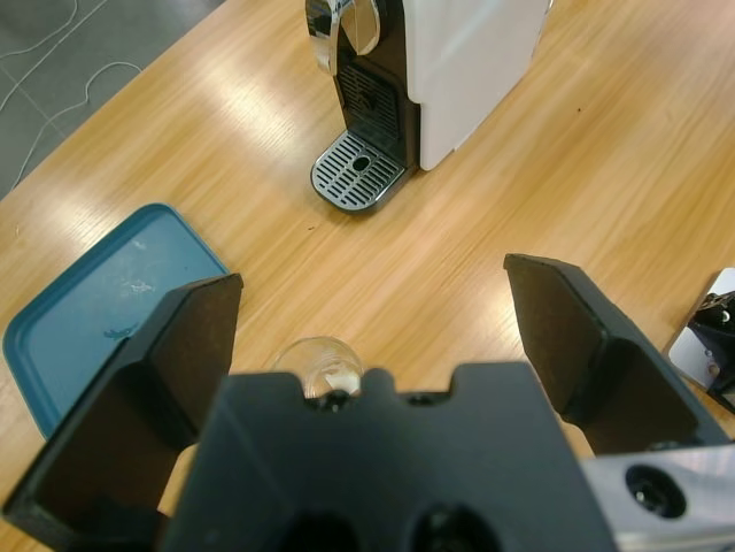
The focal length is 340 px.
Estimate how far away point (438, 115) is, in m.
0.297
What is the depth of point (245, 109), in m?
0.421
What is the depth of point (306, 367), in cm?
32.5
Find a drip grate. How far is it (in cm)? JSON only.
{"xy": [358, 171], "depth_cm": 34.9}
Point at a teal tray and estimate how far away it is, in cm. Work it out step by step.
Pixel: (98, 304)
Opposite edges: (20, 388), (191, 228)
Size in pixels = sqrt((191 - 20)^2 + (388 - 228)^2) = 234 px
True size ≈ 24.3 cm
Depth = focal length * true size / size in pixels = 340 * 24.3 / 234 = 35.3 cm
